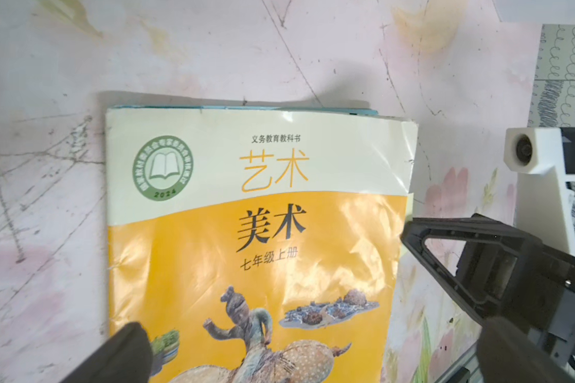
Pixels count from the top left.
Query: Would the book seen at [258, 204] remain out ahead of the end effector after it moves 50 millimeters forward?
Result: Yes.
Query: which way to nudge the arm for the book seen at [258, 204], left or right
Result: Left.
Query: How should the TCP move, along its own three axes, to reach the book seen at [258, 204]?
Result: Left 34 millimeters; down 29 millimeters; forward 99 millimeters.
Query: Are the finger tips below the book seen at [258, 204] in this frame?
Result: Yes.
